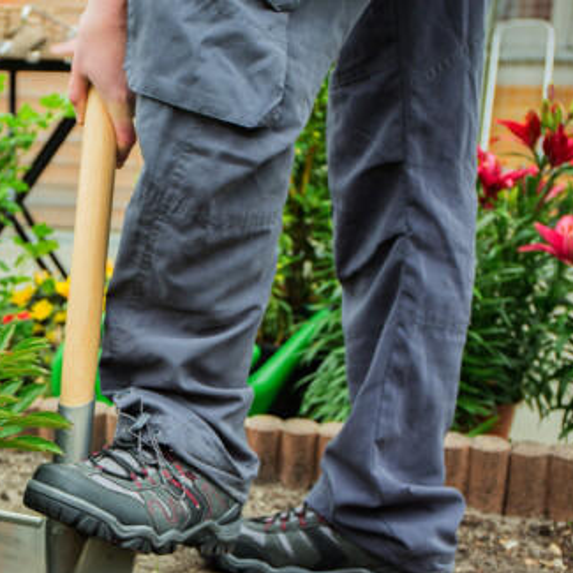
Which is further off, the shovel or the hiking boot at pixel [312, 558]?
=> It would be the hiking boot.
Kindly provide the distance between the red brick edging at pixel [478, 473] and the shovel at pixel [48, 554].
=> About 86 cm apart.
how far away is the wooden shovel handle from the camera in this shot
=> Roughly 176 cm from the viewpoint.
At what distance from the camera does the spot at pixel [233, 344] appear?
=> 177 cm from the camera.
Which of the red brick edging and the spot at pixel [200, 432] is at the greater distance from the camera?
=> The red brick edging is farther.
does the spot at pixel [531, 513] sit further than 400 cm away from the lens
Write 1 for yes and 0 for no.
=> 0
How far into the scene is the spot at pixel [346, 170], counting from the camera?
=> 203 cm.
